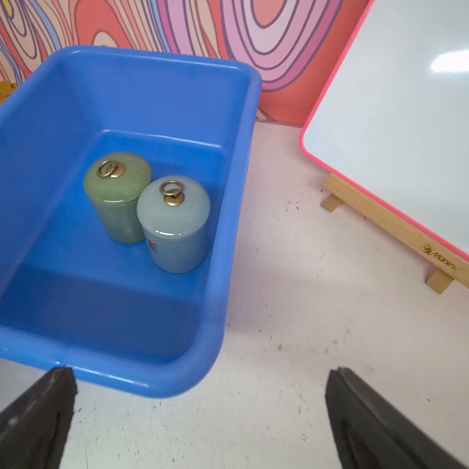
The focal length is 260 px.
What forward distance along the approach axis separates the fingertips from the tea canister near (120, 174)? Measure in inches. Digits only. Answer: 9.2
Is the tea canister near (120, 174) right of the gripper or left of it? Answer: left
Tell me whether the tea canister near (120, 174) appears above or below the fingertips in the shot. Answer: above
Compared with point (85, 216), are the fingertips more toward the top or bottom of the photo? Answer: bottom
